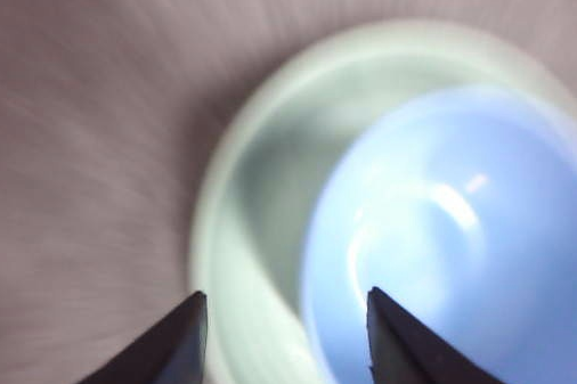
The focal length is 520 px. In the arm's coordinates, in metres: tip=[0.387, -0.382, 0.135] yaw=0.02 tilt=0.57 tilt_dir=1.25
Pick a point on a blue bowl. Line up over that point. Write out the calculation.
Blue bowl: at (477, 205)
Spot straight below the gripper: (244, 292)
Offset right in the picture ≈ 0.111 m
Offset up in the picture ≈ 0.039 m
Picture right, in the arm's axes = (cos(yaw), sin(yaw)) = (cos(0.02), sin(0.02)) = (1.000, 0.020)
Picture up, in the arm's axes = (-sin(yaw), cos(yaw)) = (-0.020, 1.000)
Move = offset right × picture right + offset up × picture up = 0.111 × (1.000, 0.020) + 0.039 × (-0.020, 1.000) = (0.110, 0.041) m
Target = tip + move = (0.387, -0.382) + (0.110, 0.041) = (0.497, -0.341) m
Distance to move = √(0.110² + 0.041²) = 0.117 m
Lined up to begin with (within 0.02 m)? 0.117 ≥ 0.02, so no
